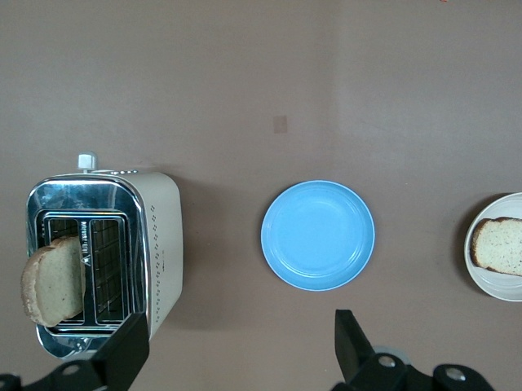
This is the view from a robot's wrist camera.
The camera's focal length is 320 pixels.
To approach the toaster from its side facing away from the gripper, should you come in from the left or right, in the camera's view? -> Left
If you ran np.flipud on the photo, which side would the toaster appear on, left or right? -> Left
